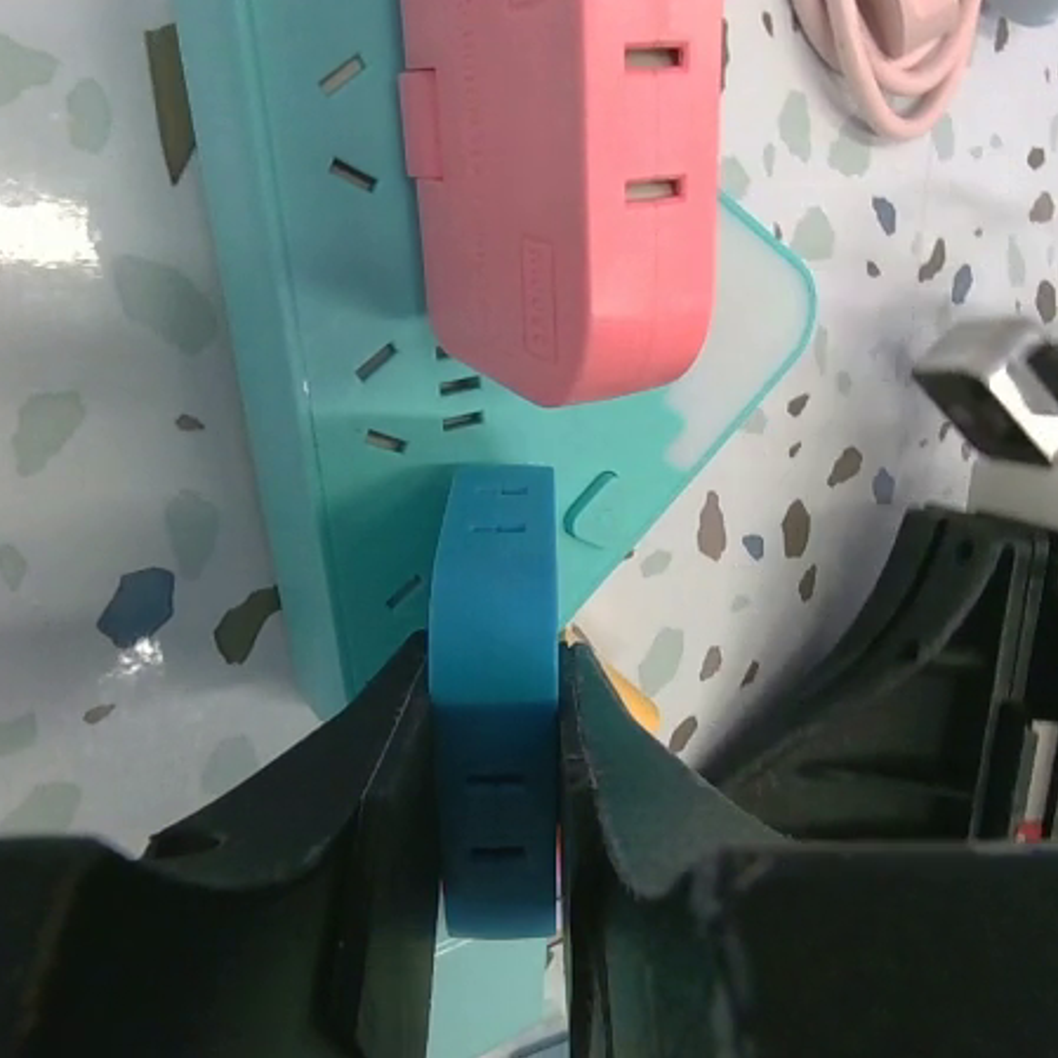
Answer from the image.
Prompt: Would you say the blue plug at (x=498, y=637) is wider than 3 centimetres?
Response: No

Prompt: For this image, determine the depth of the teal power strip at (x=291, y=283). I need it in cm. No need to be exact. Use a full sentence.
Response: Along the camera's viewing axis, the teal power strip at (x=291, y=283) is 13 centimetres out.

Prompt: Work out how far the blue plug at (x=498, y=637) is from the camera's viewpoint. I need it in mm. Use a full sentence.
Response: The distance between the lens and the blue plug at (x=498, y=637) is 116 millimetres.

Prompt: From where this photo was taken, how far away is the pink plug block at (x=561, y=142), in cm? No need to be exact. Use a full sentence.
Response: From the viewpoint of this photo, the pink plug block at (x=561, y=142) is 10 centimetres away.

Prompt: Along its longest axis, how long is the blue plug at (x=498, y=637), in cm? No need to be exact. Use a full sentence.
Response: In the real world, the longest dimension of the blue plug at (x=498, y=637) is about 7 centimetres.

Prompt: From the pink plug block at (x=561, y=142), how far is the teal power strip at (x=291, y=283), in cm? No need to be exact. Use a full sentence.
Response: Measured in 3D, the distance from the pink plug block at (x=561, y=142) to the teal power strip at (x=291, y=283) is 5 centimetres.

